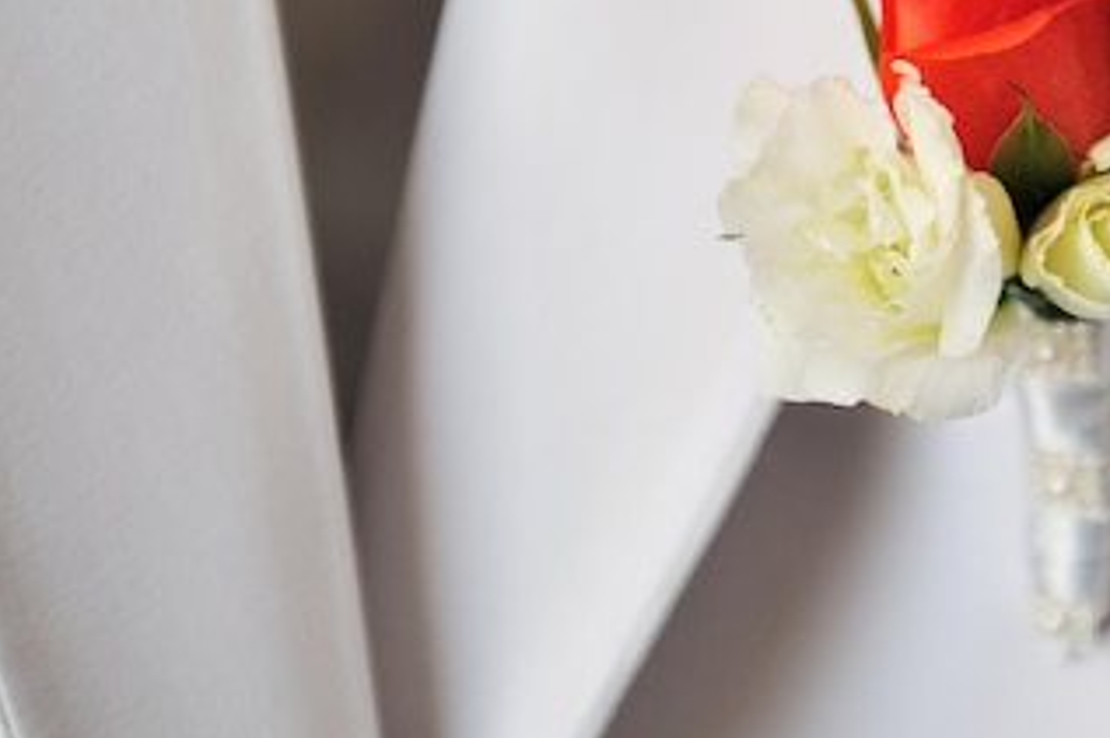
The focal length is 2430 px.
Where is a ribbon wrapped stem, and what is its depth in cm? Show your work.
Position in the image: (1073, 473)
Edges: (1069, 320), (1076, 652)
Size in the image = sqrt((1076 - 1069)^2 + (652 - 320)^2) = 332 px
Actual size: about 4.6 cm
Distance = focal length * actual size / size in the image = 2430 * 4.6 / 332 = 33.7 cm
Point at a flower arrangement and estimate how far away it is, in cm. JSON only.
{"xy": [1027, 120], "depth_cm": 29.2}
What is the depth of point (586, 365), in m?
0.353
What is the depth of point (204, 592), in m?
0.343
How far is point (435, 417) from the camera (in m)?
0.367
